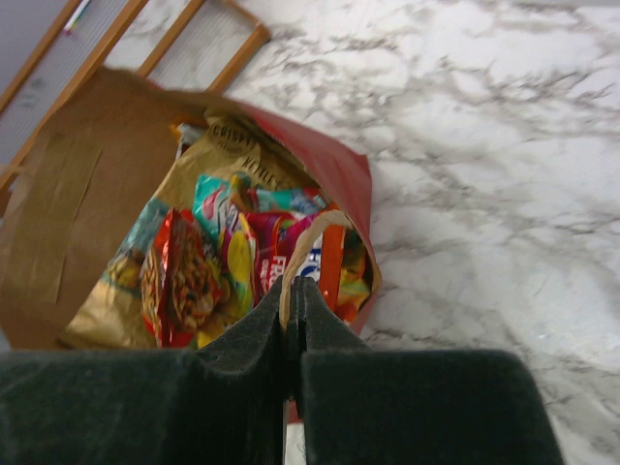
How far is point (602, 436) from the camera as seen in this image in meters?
0.313

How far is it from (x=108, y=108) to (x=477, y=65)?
1.257 ft

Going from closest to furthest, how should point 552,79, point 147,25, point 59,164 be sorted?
point 59,164
point 552,79
point 147,25

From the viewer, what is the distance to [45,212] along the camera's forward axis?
322 millimetres

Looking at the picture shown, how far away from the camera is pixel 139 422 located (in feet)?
0.099

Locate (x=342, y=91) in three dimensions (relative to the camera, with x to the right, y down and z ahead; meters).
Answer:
(0.040, -0.185, 0.494)

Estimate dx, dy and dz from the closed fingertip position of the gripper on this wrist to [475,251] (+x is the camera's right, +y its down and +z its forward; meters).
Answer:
(0.172, -0.001, 0.236)

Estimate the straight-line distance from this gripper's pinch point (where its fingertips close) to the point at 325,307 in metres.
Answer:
0.044

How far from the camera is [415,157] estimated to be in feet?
1.421

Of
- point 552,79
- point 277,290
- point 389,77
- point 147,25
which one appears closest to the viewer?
point 277,290

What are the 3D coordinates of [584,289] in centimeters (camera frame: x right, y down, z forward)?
(24.6, 4.9, 33.9)

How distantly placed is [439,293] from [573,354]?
125 millimetres

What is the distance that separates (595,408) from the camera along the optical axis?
1.045 ft

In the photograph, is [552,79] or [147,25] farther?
[147,25]

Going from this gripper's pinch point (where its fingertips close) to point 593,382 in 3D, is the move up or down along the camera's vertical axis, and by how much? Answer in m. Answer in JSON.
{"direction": "down", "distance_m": 0.108}

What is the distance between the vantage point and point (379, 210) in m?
0.438

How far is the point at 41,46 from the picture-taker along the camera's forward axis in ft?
1.732

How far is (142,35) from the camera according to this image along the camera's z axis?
2.315 feet

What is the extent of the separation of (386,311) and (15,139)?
1.781 feet

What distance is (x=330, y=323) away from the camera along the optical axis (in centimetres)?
9.4

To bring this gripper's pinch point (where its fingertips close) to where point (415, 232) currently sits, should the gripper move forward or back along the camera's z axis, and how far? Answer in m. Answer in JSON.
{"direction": "forward", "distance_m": 0.266}

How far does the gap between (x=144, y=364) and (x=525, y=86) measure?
0.469 m

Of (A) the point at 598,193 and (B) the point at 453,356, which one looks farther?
(A) the point at 598,193

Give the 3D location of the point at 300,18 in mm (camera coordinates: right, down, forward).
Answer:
(-16, -314, 551)

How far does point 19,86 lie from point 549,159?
2.240ft

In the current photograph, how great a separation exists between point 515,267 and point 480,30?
0.275m

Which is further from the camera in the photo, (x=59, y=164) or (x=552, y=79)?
(x=552, y=79)
